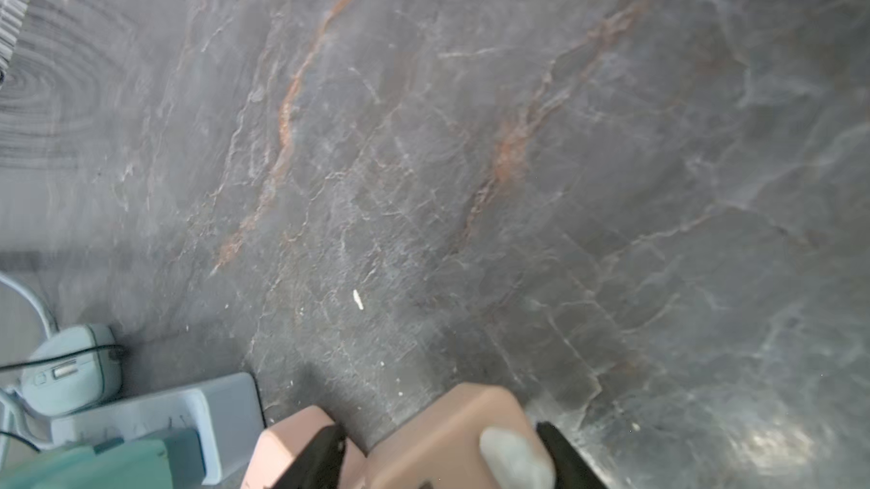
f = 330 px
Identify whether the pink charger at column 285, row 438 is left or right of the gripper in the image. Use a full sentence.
From the hand's current position, the pink charger at column 285, row 438 is to the left.
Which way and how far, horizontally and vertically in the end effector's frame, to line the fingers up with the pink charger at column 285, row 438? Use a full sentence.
To center the pink charger at column 285, row 438 on the tool axis, the gripper moves 64 mm to the left and 36 mm down.
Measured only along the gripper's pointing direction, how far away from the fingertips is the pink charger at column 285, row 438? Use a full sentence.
For the fingertips to be even with the pink charger at column 285, row 438, the arm must advance 25 mm.
